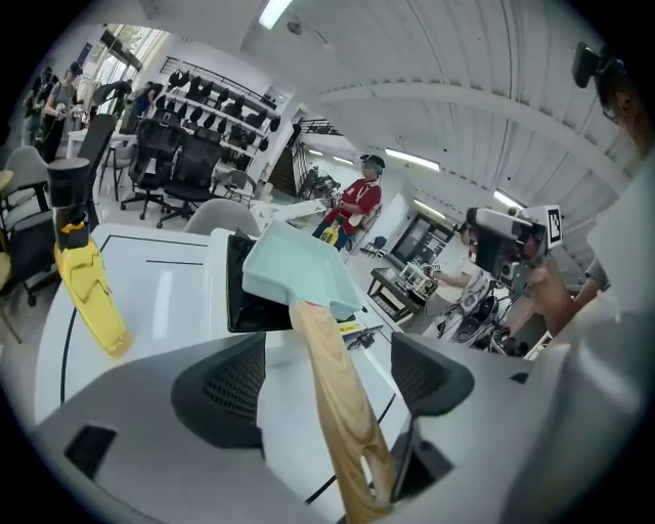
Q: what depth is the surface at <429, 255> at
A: I'd say 539.5 cm.
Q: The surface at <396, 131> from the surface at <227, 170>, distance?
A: 322.1 cm
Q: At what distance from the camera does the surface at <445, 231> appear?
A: It's roughly 507.4 cm from the lens.
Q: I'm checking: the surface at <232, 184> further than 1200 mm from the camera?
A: yes
